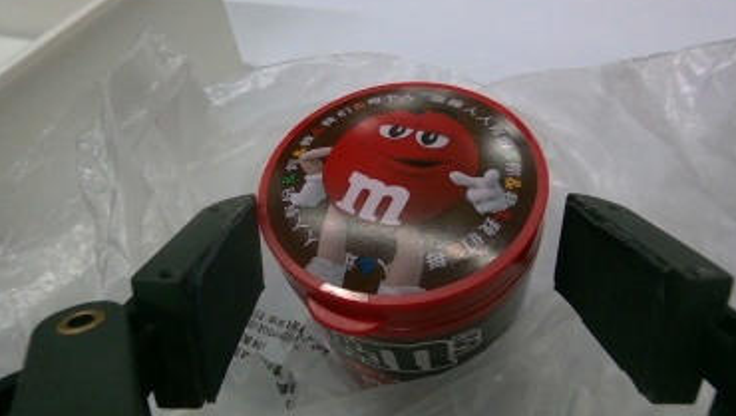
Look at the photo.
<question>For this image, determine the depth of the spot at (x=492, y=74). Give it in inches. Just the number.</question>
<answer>8.9</answer>
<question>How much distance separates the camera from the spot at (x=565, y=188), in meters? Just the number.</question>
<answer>0.167</answer>
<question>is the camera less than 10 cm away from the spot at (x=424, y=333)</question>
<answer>yep</answer>
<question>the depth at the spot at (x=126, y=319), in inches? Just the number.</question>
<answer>2.5</answer>
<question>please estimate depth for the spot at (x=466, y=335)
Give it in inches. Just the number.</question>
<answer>3.1</answer>
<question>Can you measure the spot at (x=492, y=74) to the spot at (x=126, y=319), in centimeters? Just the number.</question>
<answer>20.9</answer>
